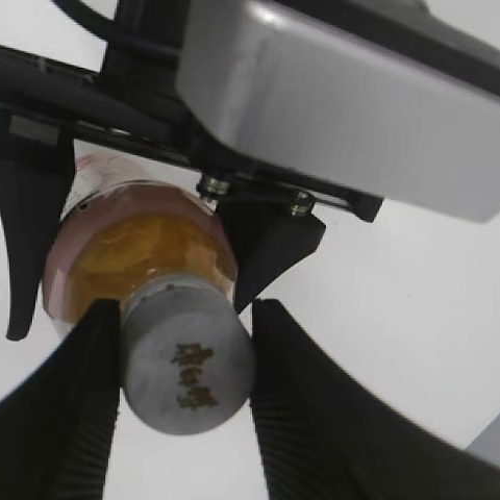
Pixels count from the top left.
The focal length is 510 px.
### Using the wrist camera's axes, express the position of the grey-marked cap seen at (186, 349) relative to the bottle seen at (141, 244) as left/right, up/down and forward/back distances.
right by 0.013 meters / down by 0.020 meters / back by 0.037 meters

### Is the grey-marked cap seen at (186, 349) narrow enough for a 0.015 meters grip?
nope

